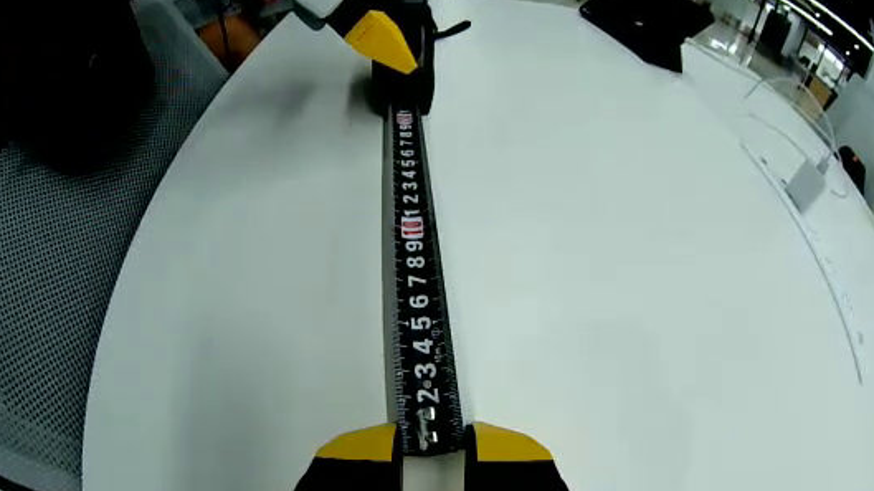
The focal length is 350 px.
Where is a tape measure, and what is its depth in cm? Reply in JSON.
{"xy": [428, 417], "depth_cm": 11.1}
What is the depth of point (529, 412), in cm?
13.1
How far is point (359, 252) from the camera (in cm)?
17.5
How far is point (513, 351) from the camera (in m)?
0.15
